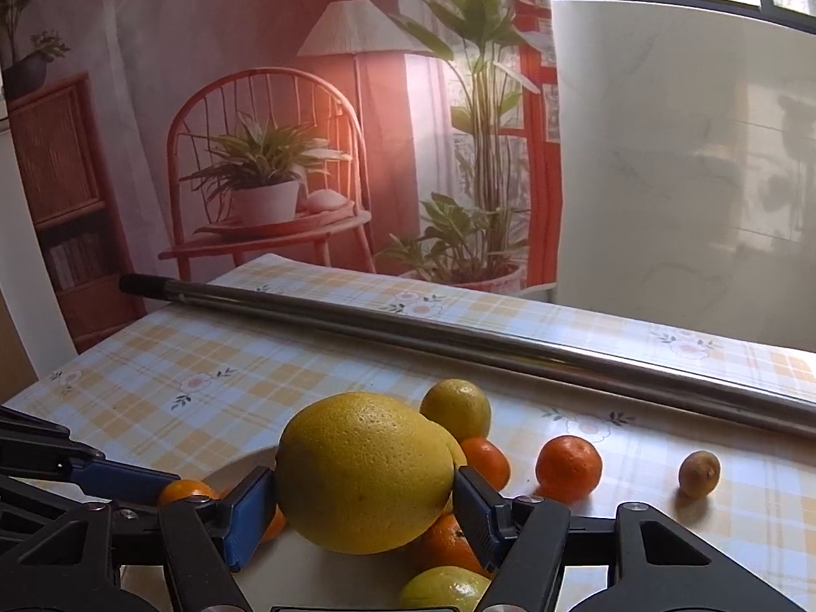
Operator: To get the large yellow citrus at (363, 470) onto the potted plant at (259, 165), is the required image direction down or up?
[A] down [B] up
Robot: B
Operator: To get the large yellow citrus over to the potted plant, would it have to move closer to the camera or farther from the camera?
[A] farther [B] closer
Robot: A
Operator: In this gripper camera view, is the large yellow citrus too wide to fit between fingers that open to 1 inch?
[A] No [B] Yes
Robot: B
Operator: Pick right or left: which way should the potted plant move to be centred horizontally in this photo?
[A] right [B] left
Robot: A
